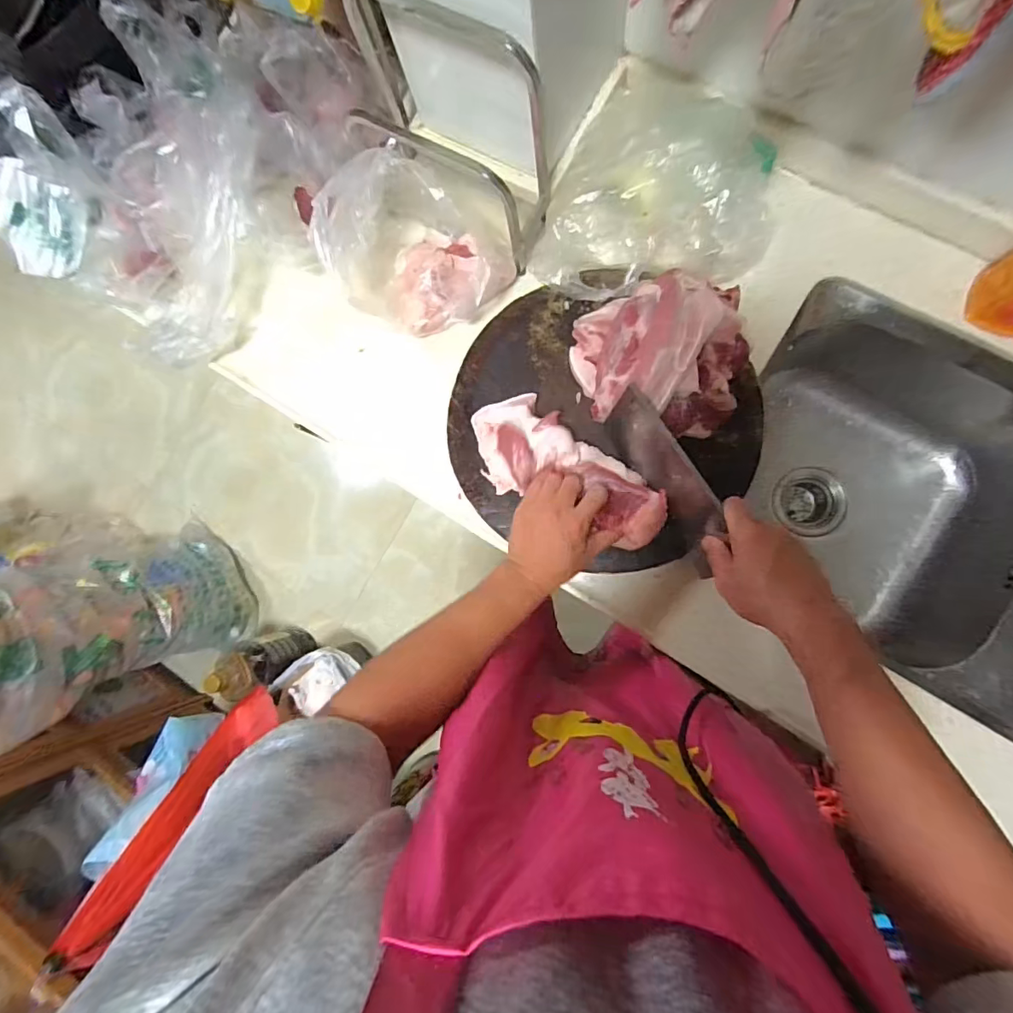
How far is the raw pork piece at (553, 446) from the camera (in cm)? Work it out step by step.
Opposite edges: (476, 411), (648, 544)
Actual span: about 24.4 cm
Span in pixels = sqrt((648 - 476)^2 + (544 - 411)^2) = 217 px
Focal length: about 490 px
Depth = focal length * actual span / span in pixels = 490 * 24.4 / 217 = 55.1 cm
